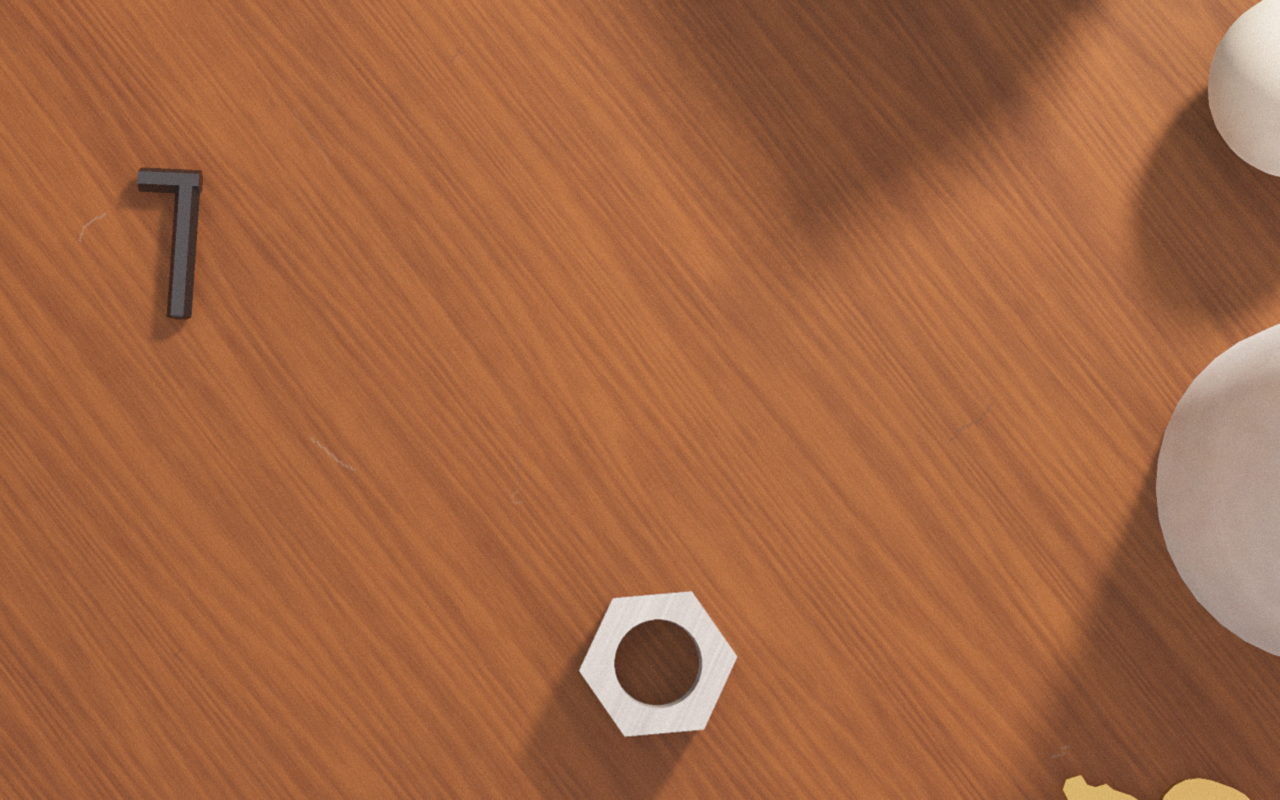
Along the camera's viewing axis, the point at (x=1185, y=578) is 19.9 inches out.
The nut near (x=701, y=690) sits 19.1 inches from the camera.
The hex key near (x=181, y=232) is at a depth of 19.9 inches.
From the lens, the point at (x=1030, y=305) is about 20.2 inches away.
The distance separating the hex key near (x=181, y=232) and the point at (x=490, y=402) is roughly 3.4 inches.
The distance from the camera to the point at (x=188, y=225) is 19.9 inches.
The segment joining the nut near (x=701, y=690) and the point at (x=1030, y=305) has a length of 5.0 inches.
